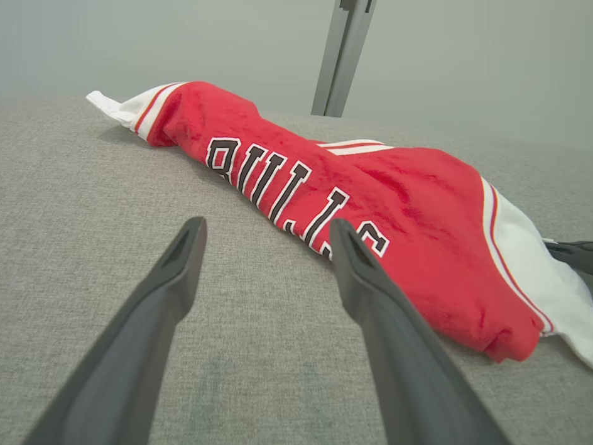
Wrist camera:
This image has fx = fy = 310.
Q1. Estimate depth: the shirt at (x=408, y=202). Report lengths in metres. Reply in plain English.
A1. The shirt at (x=408, y=202) has a depth from the camera of 0.220 m.

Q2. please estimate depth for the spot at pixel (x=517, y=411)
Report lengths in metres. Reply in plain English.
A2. From where the picture was taken, the spot at pixel (x=517, y=411) is about 0.168 m away.

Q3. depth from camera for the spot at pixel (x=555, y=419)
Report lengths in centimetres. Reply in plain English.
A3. Relative to the camera, the spot at pixel (x=555, y=419) sits at a depth of 16.9 cm.

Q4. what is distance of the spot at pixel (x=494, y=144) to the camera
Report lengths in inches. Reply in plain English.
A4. From the viewpoint of this photo, the spot at pixel (x=494, y=144) is 17.0 in away.

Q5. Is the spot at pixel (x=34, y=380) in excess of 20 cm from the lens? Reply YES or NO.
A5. NO.

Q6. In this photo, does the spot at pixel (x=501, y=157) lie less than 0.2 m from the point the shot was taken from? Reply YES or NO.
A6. NO.

